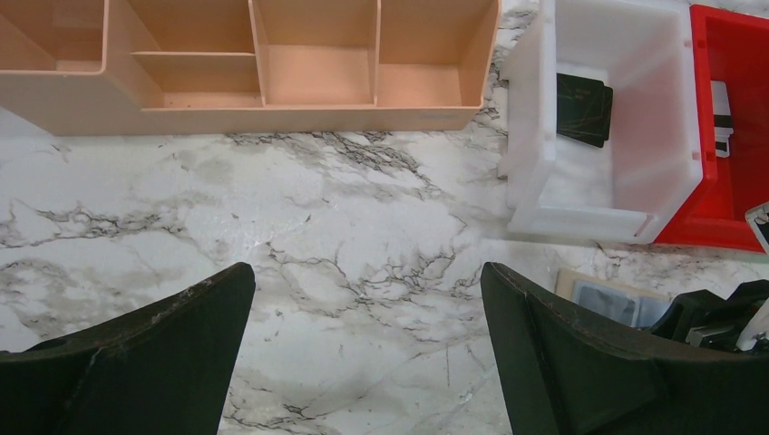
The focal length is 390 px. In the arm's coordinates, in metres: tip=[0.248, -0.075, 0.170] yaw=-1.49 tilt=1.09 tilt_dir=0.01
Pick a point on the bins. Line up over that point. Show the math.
Bins: pixel (530, 136)
Going straight down, the gripper lands at: (349, 289)
Offset right in the image ≈ 0.125 m
Offset up in the image ≈ 0.106 m
Image right, in the arm's axes = (cos(yaw), sin(yaw)) = (cos(-1.49), sin(-1.49)) = (0.081, -0.997)
Image up, in the arm's axes = (-sin(yaw), cos(yaw)) = (0.997, 0.081)
Move = offset right × image right + offset up × image up = 0.125 × (0.081, -0.997) + 0.106 × (0.997, 0.081) = (0.116, -0.116) m
New position = tip + move = (0.248, -0.075) + (0.116, -0.116) = (0.364, -0.191) m
Distance to move = √(0.116² + (-0.116)²) = 0.164 m
Lined up to begin with (within 0.02 m)? 0.164 ≥ 0.02, so no
